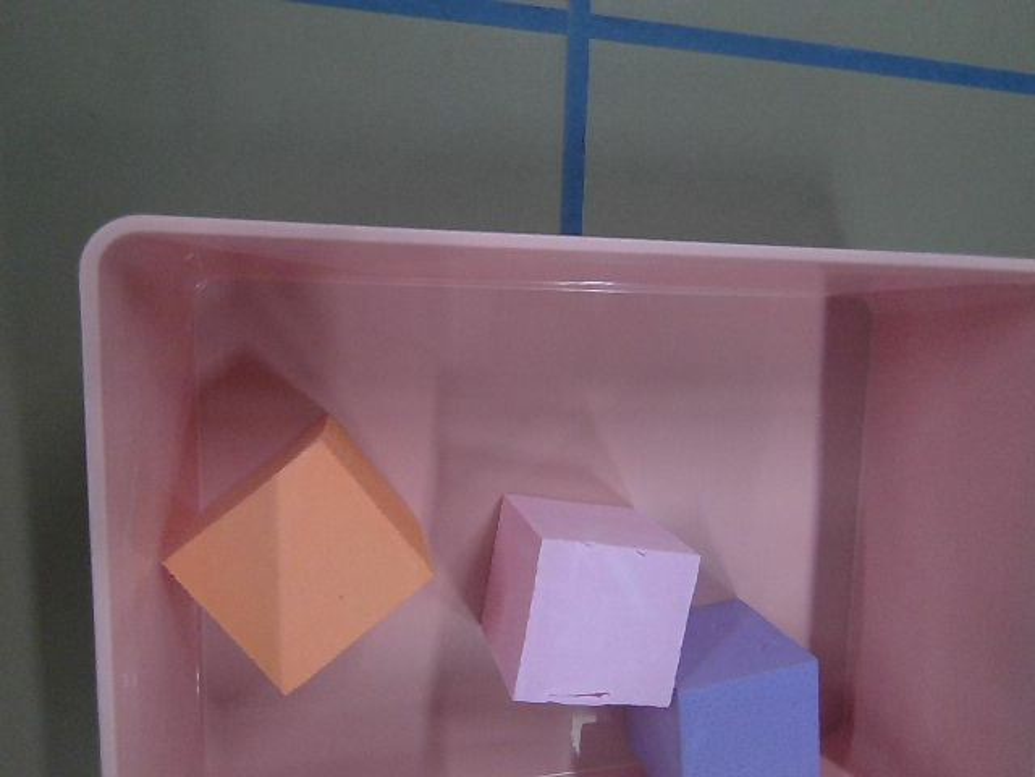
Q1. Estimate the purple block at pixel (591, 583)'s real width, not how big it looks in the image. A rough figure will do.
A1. Best guess: 82 mm.

